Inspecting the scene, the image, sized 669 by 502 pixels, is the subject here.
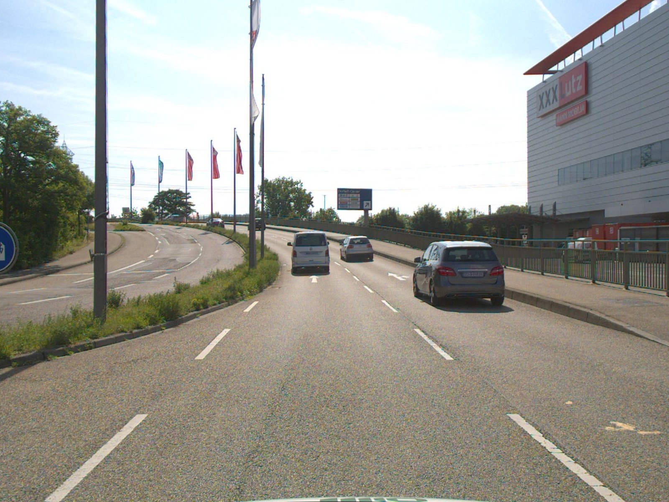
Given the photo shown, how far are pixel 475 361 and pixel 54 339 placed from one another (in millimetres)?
5709

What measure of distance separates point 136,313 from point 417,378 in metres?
6.03

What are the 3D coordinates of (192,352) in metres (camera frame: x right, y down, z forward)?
(-1.88, 1.28, 8.95)

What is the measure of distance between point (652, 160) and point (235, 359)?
266 ft

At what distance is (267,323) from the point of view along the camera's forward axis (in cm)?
1198

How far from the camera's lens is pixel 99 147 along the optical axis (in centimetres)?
1157

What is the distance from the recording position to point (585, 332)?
1092 centimetres

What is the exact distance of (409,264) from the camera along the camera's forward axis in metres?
33.0

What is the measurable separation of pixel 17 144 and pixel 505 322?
38.1m

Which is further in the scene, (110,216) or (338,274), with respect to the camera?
(338,274)

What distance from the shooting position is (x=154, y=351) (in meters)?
9.06

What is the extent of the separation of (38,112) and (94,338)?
35816 millimetres

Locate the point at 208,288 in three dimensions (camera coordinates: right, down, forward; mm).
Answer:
(-3242, 913, 17329)

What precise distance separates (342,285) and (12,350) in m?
13.7

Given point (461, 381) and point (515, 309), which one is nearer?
point (461, 381)

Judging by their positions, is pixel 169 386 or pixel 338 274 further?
pixel 338 274

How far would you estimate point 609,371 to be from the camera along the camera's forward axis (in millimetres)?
7946

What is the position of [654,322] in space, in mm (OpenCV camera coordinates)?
(5456, 1163, 11506)

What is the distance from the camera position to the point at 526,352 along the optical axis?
9.17 meters

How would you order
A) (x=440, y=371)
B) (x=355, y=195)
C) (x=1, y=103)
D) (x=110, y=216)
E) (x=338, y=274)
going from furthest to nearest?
(x=355, y=195), (x=1, y=103), (x=338, y=274), (x=110, y=216), (x=440, y=371)

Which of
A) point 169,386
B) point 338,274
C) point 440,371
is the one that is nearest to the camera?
point 169,386

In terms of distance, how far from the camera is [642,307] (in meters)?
12.8

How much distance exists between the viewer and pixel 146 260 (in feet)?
136
